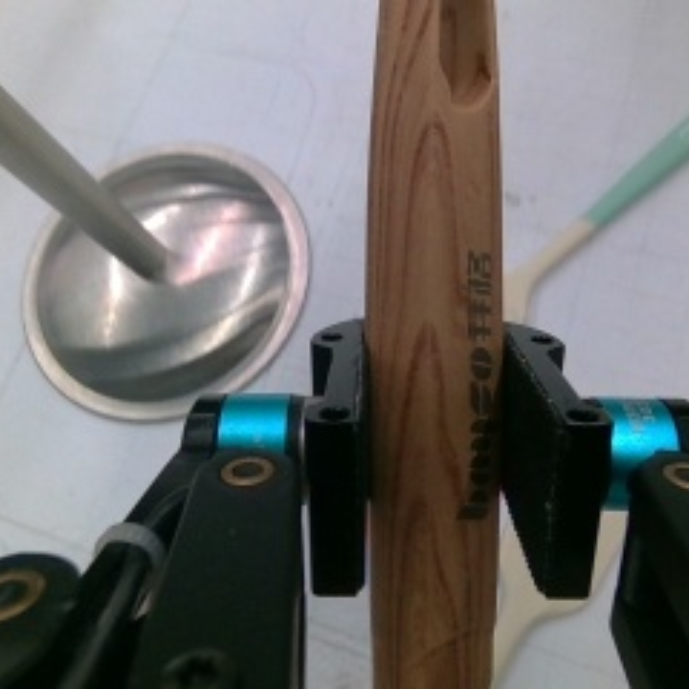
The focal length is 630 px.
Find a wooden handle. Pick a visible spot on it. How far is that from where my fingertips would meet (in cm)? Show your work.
Where the fingertips would meet: at (424, 385), depth ~ 11.4 cm
Wooden handle: at (434, 150), depth ~ 8.2 cm
Forward = object depth - fingertip depth = 8.2 - 11.4 = -3.2 cm
Right of the fingertips ~ -0.1 cm
Down from the fingertips ~ -3.3 cm
Distance = sqrt(forward**2 + right**2 + down**2) = sqrt((-3.2)**2 + (-0.1)**2 + (-3.3)**2) = 4.6 cm
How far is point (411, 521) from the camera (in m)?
0.09
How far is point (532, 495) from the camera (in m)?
0.08
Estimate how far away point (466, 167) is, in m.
0.08
